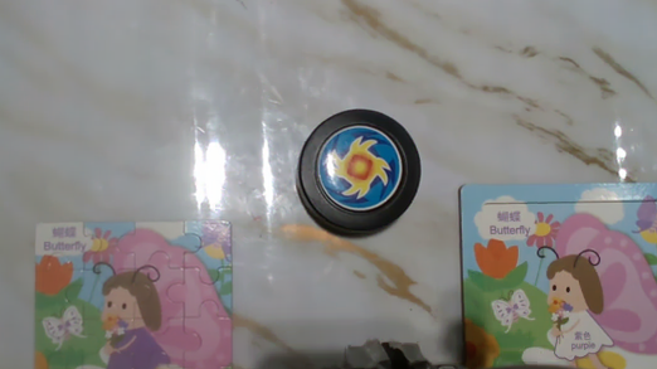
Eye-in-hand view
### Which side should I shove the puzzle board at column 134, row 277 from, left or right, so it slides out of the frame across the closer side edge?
right

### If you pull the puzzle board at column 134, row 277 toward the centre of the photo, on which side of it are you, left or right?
right

